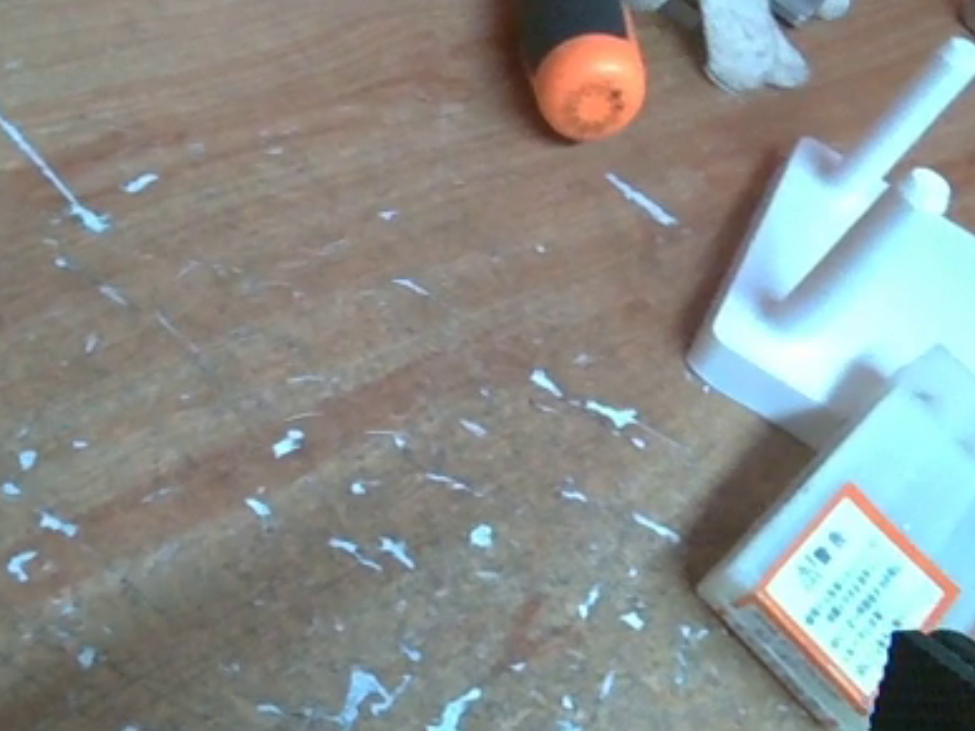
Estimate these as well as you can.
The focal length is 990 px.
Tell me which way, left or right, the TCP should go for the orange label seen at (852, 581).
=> right
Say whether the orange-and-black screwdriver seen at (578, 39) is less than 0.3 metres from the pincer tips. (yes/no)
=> yes
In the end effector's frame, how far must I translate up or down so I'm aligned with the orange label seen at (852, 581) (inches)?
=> down by 2.9 inches
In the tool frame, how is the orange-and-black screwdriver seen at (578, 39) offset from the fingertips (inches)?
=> right by 2.0 inches / up by 0.9 inches / forward by 9.3 inches
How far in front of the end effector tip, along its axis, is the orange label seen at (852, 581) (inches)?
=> 4.2 inches
